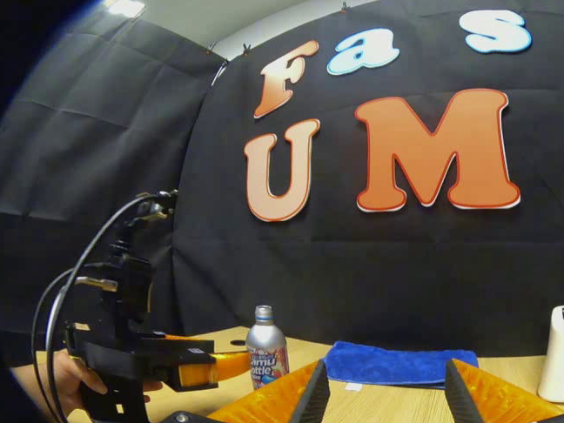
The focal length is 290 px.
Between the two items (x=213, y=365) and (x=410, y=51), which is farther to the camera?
(x=410, y=51)

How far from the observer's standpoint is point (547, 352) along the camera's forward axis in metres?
0.217

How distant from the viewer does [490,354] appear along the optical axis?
40.0 centimetres

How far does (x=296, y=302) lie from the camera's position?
728mm

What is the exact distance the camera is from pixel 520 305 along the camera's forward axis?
1.218 feet

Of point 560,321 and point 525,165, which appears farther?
point 525,165

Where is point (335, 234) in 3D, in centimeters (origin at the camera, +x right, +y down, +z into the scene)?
(13.0, 6.3, 66.5)

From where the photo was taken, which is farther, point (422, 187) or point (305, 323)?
point (305, 323)

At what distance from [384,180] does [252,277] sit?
1.667 ft

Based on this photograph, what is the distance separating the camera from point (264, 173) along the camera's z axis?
0.852 meters

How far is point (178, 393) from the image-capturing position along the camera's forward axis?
1.304 feet

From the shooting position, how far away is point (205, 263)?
0.999m

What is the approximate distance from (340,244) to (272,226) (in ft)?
0.744

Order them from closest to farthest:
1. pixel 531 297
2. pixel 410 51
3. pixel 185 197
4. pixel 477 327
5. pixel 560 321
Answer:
pixel 560 321, pixel 531 297, pixel 477 327, pixel 410 51, pixel 185 197

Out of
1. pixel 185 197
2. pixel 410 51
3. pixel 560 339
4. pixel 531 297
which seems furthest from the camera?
pixel 185 197

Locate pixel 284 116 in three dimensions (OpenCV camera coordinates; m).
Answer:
(-0.014, -0.347, 0.862)

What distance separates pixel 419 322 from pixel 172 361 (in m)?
0.511

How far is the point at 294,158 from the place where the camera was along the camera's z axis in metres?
0.776

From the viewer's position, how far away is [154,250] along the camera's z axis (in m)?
0.994

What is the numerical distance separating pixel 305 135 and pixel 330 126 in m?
0.080

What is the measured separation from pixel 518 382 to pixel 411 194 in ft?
1.664

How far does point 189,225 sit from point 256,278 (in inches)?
16.85

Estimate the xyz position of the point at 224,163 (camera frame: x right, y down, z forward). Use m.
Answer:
(-0.222, -0.202, 1.017)
